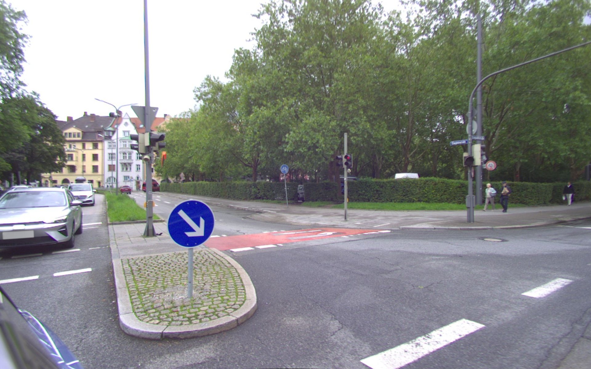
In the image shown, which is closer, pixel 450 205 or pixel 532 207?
pixel 450 205

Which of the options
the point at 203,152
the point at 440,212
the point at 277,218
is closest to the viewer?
the point at 277,218

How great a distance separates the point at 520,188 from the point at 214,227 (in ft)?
70.3

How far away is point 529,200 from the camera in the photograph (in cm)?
2197

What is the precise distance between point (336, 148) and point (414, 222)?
24.2ft

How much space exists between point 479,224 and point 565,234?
9.28ft

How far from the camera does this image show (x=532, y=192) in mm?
22183

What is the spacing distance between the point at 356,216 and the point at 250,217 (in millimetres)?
5425

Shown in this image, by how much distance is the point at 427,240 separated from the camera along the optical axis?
914cm

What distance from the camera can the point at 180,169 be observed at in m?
58.8

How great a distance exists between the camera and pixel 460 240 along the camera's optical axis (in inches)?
362

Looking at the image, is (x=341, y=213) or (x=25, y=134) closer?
(x=341, y=213)

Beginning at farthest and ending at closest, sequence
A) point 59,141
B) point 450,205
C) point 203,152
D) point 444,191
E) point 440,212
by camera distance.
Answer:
point 59,141 > point 203,152 > point 444,191 > point 450,205 > point 440,212

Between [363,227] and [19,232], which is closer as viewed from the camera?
[19,232]

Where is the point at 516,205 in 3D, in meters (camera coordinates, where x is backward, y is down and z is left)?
(-21.10, 1.48, -15.49)

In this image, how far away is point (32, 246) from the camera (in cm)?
779

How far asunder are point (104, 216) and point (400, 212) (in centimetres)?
1607

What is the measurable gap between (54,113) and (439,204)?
224ft

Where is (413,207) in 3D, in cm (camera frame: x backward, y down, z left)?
(-1817, 139, -727)

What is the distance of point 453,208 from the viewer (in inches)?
700

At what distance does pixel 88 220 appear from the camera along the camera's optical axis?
14.4 metres

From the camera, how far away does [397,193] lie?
22175mm

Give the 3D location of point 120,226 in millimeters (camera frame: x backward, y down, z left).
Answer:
(-11870, 1612, 6592)
